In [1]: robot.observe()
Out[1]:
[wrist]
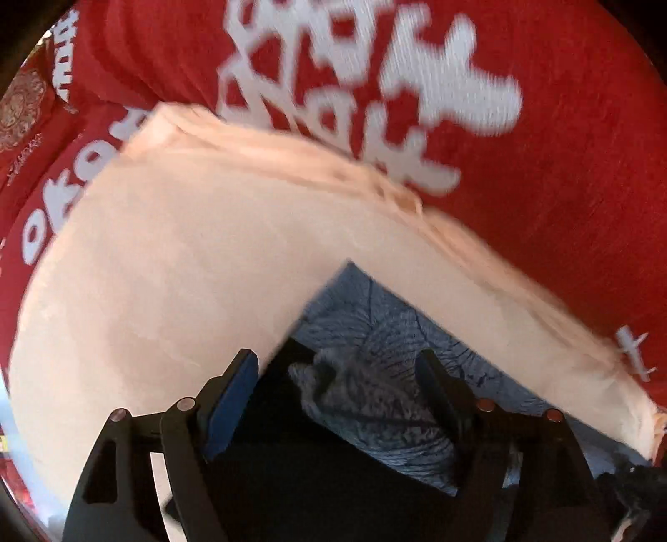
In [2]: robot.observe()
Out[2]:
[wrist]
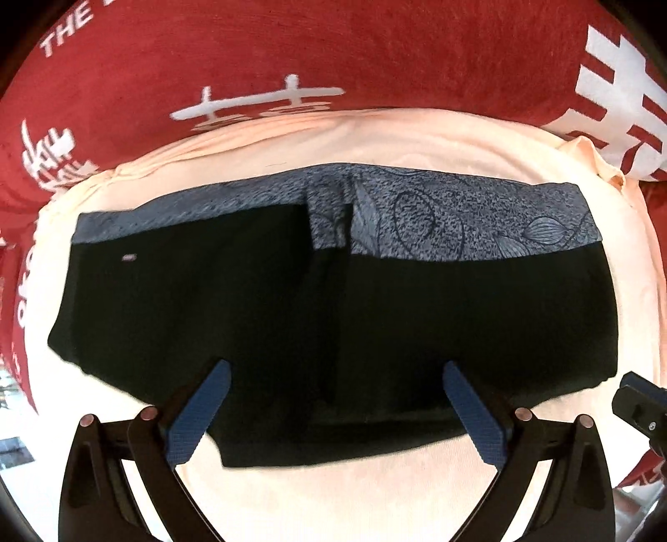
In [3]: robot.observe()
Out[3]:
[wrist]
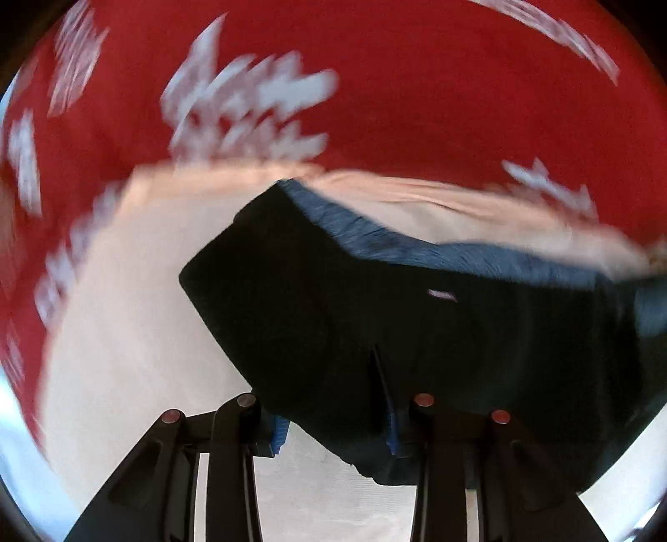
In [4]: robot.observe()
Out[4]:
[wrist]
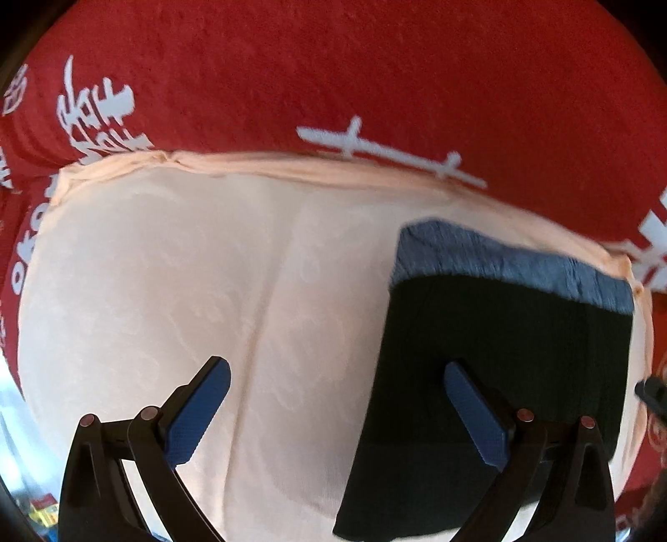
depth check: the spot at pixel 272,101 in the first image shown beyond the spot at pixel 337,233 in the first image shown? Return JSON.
{"value": false}
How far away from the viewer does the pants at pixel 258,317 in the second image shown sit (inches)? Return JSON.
{"value_in": 6.0}
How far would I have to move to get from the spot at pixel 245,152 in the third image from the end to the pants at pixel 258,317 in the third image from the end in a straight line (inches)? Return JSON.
{"value_in": 7.0}
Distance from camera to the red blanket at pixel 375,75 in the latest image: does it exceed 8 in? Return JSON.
{"value": false}
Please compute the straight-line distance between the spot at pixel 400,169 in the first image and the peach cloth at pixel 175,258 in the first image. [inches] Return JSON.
{"value_in": 6.3}
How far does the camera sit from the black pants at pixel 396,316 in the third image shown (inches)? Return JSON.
{"value_in": 6.0}
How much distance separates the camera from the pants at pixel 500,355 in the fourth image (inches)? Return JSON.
{"value_in": 4.7}
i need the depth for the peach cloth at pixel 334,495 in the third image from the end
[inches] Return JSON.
{"value_in": 6.1}
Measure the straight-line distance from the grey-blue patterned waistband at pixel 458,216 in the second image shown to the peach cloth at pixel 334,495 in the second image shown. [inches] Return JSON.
{"value_in": 8.8}
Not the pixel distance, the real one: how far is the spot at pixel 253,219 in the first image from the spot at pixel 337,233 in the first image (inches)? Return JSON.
{"value_in": 2.4}
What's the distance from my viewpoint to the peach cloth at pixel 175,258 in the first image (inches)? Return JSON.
{"value_in": 6.1}
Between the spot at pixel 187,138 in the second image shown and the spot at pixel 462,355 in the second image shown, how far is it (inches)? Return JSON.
{"value_in": 12.0}
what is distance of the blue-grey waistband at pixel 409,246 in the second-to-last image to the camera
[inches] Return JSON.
{"value_in": 7.0}
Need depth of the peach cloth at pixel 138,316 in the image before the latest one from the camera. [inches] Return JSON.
{"value_in": 7.0}
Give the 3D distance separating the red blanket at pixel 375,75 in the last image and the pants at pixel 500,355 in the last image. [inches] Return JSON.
{"value_in": 7.1}
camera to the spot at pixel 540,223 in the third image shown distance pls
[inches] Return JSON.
{"value_in": 8.8}
